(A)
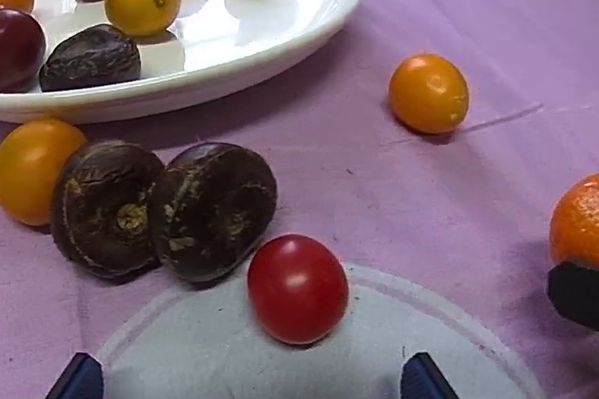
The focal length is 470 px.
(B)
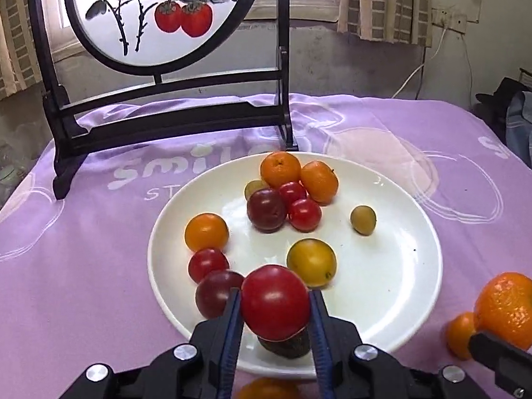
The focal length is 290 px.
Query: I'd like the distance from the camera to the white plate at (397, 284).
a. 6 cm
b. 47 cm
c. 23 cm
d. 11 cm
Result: c
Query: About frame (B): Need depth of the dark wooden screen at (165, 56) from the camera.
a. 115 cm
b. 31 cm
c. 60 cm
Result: b
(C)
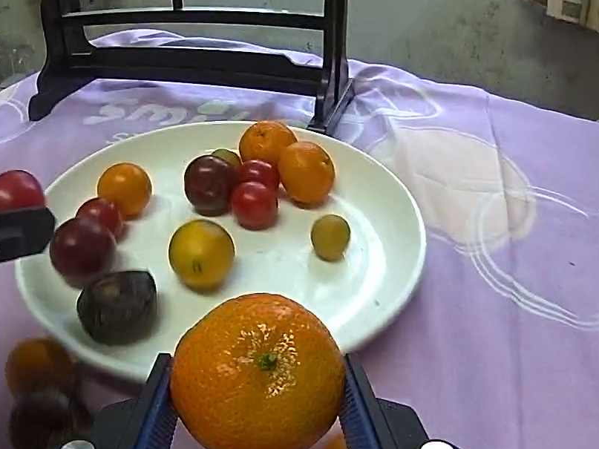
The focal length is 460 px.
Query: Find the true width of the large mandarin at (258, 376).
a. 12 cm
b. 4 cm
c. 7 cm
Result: b
